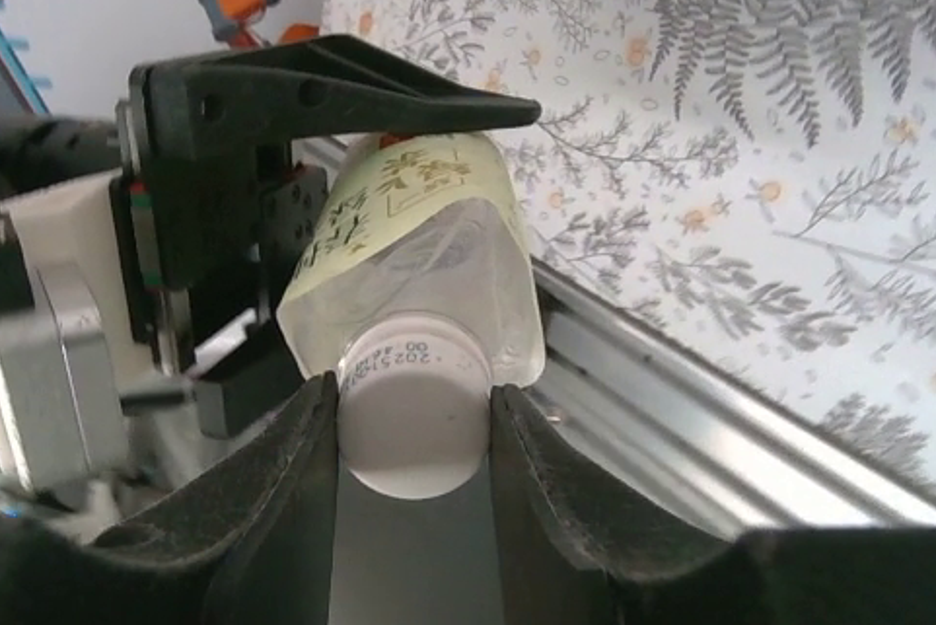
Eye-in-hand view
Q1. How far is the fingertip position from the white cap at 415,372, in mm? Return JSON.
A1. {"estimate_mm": 15}

